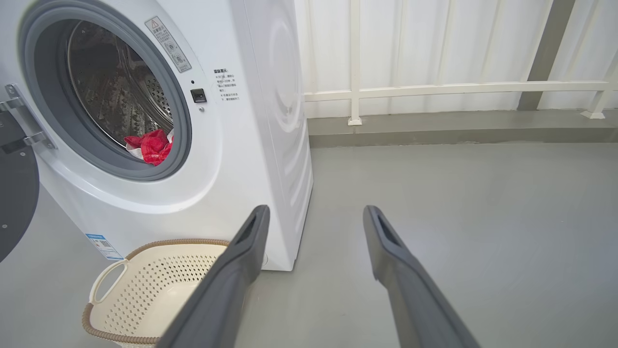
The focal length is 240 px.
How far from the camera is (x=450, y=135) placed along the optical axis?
1.14m

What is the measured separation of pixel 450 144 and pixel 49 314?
5.369ft

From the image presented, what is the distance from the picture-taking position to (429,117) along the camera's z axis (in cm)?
129.4

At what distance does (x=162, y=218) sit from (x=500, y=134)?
1417 mm

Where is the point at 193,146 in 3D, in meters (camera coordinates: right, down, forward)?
(-0.224, -0.093, 0.463)

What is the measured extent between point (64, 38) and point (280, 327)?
2.422 feet

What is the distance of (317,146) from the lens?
1.30m

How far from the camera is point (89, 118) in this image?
0.55 m

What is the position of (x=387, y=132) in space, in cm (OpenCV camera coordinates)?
(40.2, -30.8, 118.7)

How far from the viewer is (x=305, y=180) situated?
821mm

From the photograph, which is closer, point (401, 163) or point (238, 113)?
point (238, 113)

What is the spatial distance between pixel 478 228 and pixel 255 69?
756mm

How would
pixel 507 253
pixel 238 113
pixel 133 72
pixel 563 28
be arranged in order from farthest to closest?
pixel 563 28 → pixel 133 72 → pixel 507 253 → pixel 238 113

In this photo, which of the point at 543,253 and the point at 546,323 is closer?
the point at 546,323

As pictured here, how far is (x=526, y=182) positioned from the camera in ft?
2.83

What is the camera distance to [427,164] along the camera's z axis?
103.7 centimetres

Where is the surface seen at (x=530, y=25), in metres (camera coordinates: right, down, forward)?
(0.980, -0.738, 0.977)

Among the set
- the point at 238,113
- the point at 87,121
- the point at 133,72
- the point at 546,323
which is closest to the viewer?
the point at 238,113

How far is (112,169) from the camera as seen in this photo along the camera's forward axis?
0.53 m

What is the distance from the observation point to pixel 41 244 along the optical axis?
882 mm

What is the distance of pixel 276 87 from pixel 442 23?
1042 mm

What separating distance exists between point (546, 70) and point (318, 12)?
1111 mm

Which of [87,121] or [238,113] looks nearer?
[238,113]
